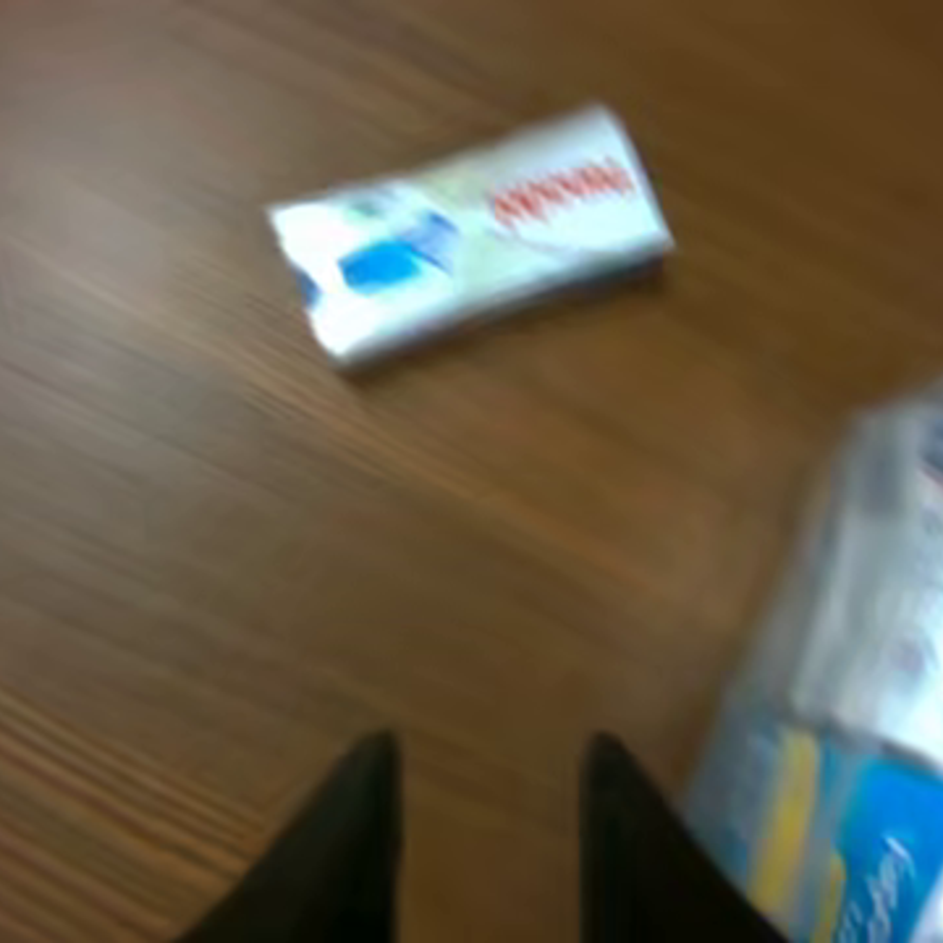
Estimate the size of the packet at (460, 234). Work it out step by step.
Actual size ≈ 12.1 cm
Edges: (301, 291), (642, 171)
Size in pixels = √((642 − 301)² + (291 − 171)²) = 361 px
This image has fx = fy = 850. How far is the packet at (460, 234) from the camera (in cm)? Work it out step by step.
Distance from the camera = focal length × actual size / size in pixels = 850 × 12.1 / 361 = 28.5 cm
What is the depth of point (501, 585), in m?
0.296
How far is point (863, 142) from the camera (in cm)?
33.1
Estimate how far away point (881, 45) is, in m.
0.336
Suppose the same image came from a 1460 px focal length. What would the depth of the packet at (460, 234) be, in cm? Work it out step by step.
Distance from the camera = focal length × actual size / size in pixels = 1460 × 12.1 / 361 = 48.9 cm
